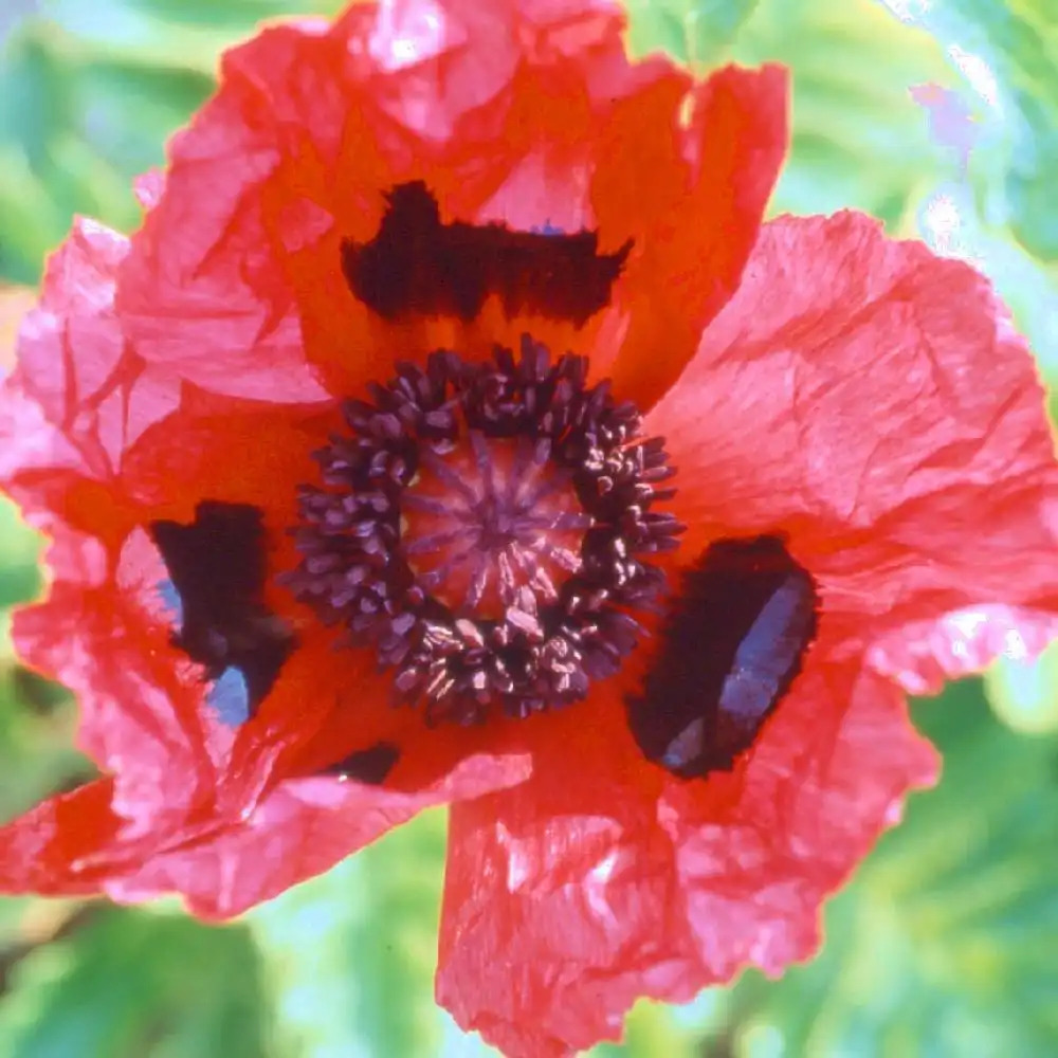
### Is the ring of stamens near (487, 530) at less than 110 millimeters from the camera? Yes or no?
No

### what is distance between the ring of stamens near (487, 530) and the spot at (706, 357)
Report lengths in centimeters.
3.5 centimeters

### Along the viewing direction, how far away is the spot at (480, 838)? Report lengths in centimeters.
24.7 centimeters

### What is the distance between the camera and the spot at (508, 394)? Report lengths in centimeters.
26.2 centimeters

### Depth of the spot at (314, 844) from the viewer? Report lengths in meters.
0.222 meters

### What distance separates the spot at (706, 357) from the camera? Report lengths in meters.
0.250 meters

